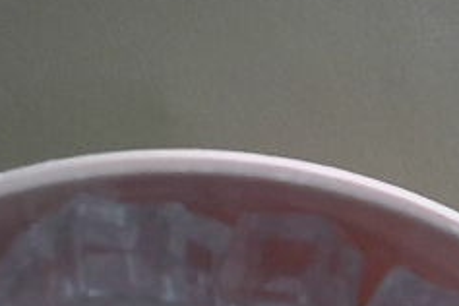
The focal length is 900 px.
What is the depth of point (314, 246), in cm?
18.6
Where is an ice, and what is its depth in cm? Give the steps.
Pixel: (291, 272)
Endpoints: (222, 271), (359, 274)
Size in the image = √((359 - 222)² + (274 - 271)²) = 137 px
Physical size ≈ 2.9 cm
Depth = focal length · physical size / size in the image = 900 · 2.9 / 137 = 19.1 cm
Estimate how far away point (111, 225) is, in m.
0.172
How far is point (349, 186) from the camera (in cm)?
13.7
